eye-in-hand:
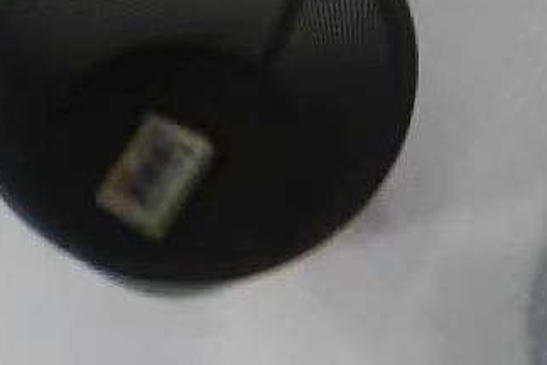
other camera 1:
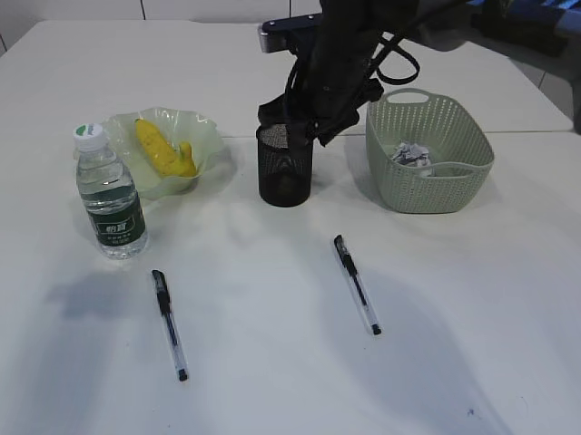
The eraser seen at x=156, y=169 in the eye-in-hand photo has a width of 2.3 cm.
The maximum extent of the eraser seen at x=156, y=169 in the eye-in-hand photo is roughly 3.2 cm.
